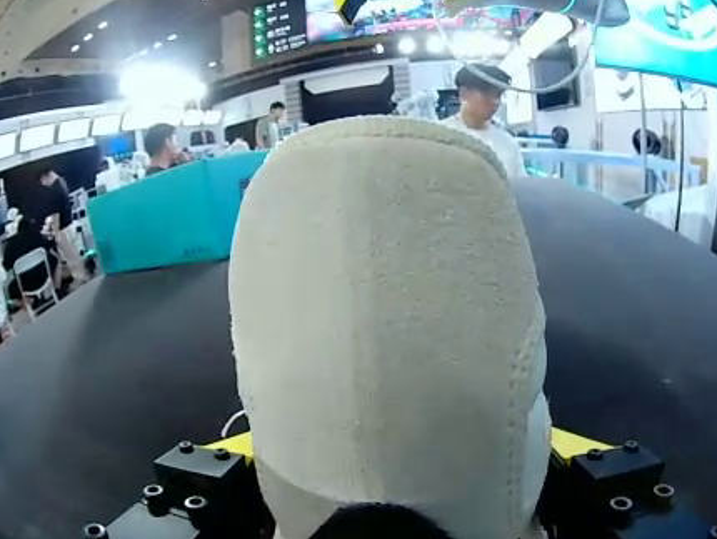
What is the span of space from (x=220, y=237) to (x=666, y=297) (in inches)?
20.12

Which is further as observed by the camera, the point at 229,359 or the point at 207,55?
the point at 207,55

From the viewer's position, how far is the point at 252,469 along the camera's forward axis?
7.7 cm

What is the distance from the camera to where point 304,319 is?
5.5 centimetres

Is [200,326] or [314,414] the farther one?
[200,326]

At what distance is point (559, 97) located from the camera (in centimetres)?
426.7

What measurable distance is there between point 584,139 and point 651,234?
15.694ft

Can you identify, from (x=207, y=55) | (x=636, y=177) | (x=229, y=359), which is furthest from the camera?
(x=207, y=55)

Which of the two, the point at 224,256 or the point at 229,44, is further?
the point at 229,44

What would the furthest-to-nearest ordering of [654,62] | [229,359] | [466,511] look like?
[654,62], [229,359], [466,511]

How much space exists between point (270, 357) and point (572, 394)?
155 millimetres

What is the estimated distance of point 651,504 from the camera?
41 millimetres

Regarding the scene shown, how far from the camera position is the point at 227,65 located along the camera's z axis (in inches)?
223.40

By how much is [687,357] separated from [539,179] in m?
0.80

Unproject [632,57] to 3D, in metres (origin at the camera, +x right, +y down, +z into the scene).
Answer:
(0.962, -0.827, 0.830)

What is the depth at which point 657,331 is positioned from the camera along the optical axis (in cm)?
17.1

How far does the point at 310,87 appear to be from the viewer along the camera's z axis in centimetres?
611.5

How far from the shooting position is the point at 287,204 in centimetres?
5.7

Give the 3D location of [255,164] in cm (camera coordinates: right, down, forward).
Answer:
(-17.1, -17.2, 54.5)

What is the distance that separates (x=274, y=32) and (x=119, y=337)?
23.606 ft

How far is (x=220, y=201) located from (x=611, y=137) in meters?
4.63

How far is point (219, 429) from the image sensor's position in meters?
0.16

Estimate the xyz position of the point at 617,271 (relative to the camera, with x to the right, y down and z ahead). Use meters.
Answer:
(0.242, -0.002, 0.267)
